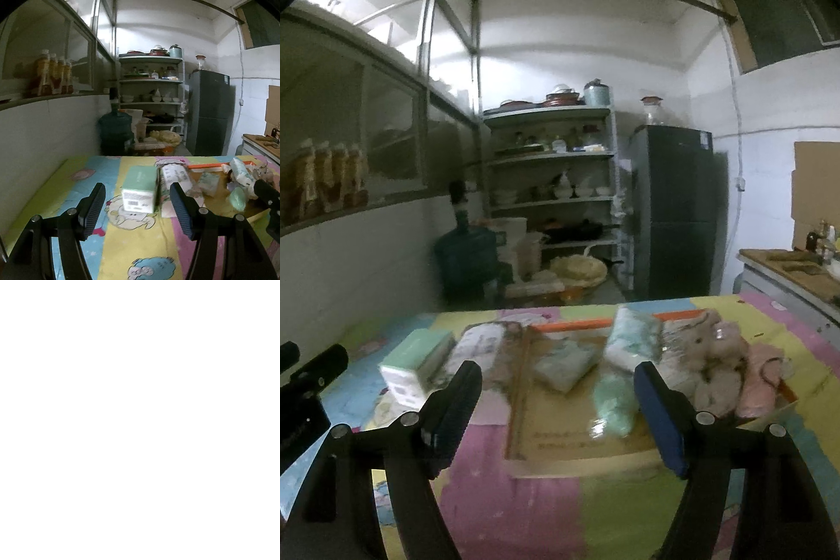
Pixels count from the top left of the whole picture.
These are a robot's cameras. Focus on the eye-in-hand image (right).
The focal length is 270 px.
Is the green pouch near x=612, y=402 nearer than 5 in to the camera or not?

no

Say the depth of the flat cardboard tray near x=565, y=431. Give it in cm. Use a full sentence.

The depth of the flat cardboard tray near x=565, y=431 is 23.5 cm.

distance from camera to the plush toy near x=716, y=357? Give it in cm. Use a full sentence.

The plush toy near x=716, y=357 has a depth from the camera of 22.4 cm.

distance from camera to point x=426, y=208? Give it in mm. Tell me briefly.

The distance between the lens and point x=426, y=208 is 971 mm.

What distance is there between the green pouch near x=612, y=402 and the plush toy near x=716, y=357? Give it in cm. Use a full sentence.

The actual distance between the green pouch near x=612, y=402 and the plush toy near x=716, y=357 is close to 11.3 cm.

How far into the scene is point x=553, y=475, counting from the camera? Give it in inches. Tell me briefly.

The depth of point x=553, y=475 is 7.2 in.

